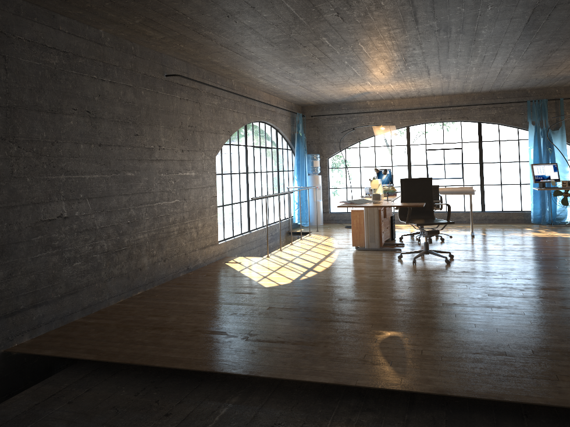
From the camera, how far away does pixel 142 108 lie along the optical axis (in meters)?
5.19

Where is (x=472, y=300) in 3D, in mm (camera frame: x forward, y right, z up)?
(4536, 1615, -739)

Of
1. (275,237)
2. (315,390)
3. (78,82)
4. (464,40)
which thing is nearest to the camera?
(315,390)

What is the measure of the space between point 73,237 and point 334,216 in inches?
282

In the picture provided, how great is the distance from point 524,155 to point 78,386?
1952cm

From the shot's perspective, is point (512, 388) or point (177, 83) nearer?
point (512, 388)

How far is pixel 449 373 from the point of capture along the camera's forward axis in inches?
118

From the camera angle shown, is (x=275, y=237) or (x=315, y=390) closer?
(x=315, y=390)

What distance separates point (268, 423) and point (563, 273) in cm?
408

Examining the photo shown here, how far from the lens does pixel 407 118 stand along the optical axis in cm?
1022

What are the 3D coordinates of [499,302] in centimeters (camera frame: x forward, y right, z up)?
(443, 181, -74)

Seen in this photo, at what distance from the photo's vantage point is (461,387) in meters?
2.82

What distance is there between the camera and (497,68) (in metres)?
7.17

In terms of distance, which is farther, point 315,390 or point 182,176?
point 182,176

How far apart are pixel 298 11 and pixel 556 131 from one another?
6.99m

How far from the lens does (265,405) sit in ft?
9.43

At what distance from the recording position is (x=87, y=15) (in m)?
4.08

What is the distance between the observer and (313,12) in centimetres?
423

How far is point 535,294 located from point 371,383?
245 cm

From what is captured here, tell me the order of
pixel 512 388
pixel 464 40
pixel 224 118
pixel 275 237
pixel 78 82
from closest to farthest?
pixel 512 388 → pixel 78 82 → pixel 464 40 → pixel 224 118 → pixel 275 237

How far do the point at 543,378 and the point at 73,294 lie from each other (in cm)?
344

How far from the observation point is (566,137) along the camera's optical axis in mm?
9391

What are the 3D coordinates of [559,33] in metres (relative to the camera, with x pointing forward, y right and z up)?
(5.30, 2.91, 1.90)
